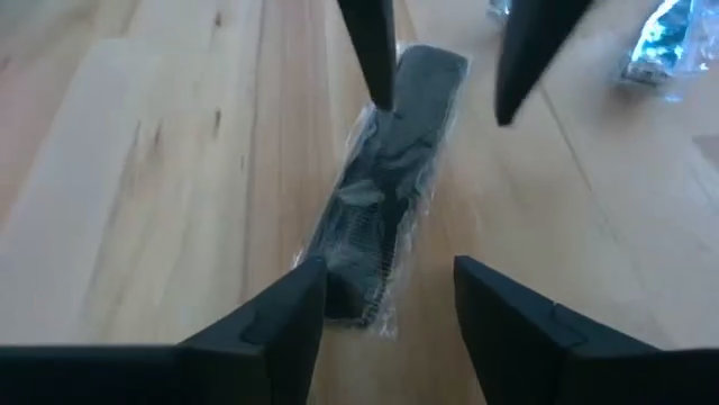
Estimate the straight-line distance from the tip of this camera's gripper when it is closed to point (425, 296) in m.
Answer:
0.013

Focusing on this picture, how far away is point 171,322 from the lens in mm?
114

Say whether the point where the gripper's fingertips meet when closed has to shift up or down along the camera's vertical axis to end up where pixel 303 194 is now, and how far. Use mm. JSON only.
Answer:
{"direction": "up", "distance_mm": 23}

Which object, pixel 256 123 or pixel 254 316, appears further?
pixel 256 123

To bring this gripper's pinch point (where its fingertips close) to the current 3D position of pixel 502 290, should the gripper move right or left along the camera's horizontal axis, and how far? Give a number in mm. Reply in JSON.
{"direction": "right", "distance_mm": 21}

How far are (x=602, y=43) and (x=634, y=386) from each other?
0.548 feet

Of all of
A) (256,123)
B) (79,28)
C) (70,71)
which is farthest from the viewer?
(79,28)

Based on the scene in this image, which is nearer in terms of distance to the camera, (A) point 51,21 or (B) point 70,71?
(B) point 70,71

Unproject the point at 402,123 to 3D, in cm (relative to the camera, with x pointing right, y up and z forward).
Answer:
(1.6, 3.2, 14.0)

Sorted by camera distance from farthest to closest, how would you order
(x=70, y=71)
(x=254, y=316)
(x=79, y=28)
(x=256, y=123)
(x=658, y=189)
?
(x=79, y=28) > (x=70, y=71) > (x=256, y=123) > (x=658, y=189) > (x=254, y=316)

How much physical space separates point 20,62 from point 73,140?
3.15 inches

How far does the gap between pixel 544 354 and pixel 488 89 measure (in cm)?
11.9

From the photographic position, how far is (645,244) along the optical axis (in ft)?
0.370

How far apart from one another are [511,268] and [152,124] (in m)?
0.158

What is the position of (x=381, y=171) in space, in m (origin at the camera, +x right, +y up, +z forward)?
(0.007, 0.012, 0.130)

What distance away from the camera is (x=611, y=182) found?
0.409 feet

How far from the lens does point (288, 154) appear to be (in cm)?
14.5

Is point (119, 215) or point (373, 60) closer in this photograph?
point (373, 60)

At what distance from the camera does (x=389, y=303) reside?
11.1cm

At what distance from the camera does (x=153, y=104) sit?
16.7 cm

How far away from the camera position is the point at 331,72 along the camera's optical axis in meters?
0.167

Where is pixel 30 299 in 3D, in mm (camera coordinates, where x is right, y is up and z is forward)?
(-112, -32, 122)

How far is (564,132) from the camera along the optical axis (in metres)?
0.138

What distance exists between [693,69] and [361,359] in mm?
175

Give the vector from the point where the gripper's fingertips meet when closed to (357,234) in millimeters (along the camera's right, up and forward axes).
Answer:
(-11, 10, 10)

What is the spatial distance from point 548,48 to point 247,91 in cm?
12.5

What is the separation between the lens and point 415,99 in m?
0.146
